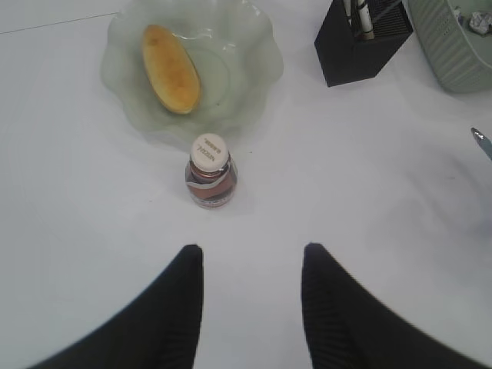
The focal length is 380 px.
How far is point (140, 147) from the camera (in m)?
0.484
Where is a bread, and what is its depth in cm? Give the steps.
Location: (171, 72)
Endpoints: (152, 25), (187, 112)
Size in the image = sqrt((187 - 152)^2 + (112 - 25)^2) = 94 px
True size: about 11.7 cm
Depth = focal length * true size / size in the image = 380 * 11.7 / 94 = 47.3 cm
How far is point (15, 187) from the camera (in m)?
0.462
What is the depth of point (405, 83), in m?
0.535
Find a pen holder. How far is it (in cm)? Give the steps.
Location: (349, 58)
Endpoints: (316, 46), (411, 26)
Size in the image = sqrt((411 - 316)^2 + (46 - 26)^2) = 97 px
True size: about 12.7 cm
Depth = focal length * true size / size in the image = 380 * 12.7 / 97 = 49.8 cm
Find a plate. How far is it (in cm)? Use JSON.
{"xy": [226, 34], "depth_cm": 51.8}
